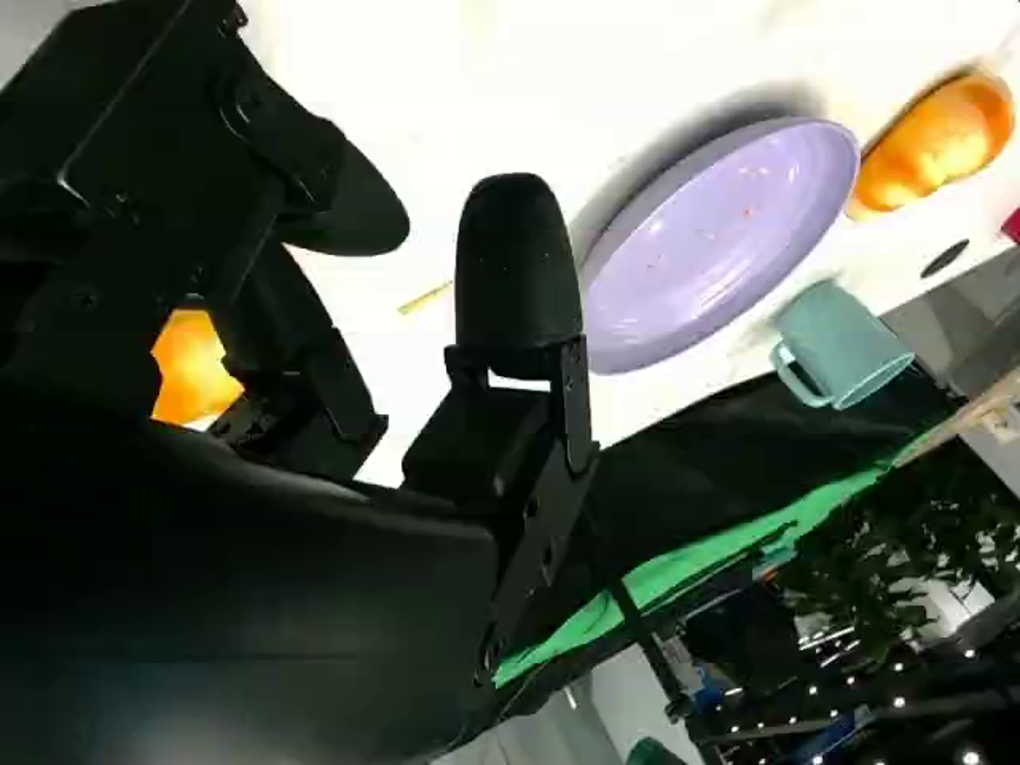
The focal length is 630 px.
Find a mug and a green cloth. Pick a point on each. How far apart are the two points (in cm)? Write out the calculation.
Mug: at (840, 343), depth ≈ 52.2 cm
Green cloth: at (671, 572), depth ≈ 102.6 cm
Offset in the image plane ≈ 34.2 cm
Depth offset = 102.6 - 52.2 = 50.4 cm
Total distance = sqrt(offset in the image plane^2 + depth offset^2) = sqrt(34.2^2 + 50.4^2) = 60.9 cm
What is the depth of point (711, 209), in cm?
35.6
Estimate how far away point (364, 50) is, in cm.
18.8
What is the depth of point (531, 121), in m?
0.243
